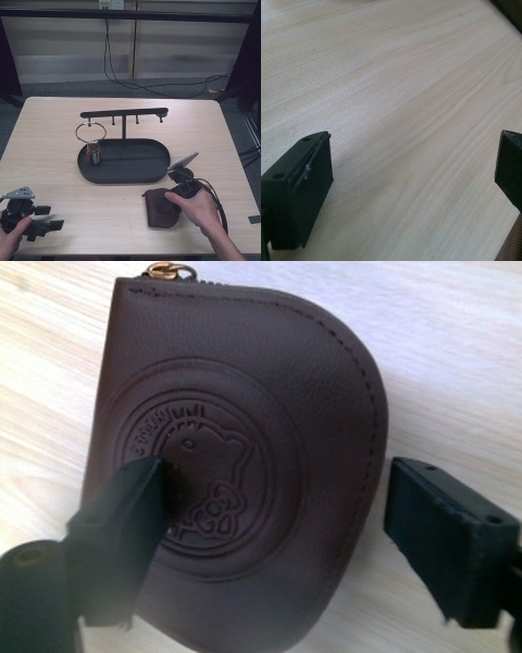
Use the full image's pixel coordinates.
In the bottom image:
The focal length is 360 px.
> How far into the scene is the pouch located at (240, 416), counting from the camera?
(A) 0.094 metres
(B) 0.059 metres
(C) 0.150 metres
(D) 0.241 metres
A
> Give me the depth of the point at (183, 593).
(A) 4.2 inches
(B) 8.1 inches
A
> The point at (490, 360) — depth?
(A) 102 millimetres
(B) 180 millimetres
A
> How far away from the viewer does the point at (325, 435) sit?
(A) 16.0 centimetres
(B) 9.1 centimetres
B
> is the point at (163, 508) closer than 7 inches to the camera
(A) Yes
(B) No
A
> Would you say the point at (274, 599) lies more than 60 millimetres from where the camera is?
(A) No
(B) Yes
B
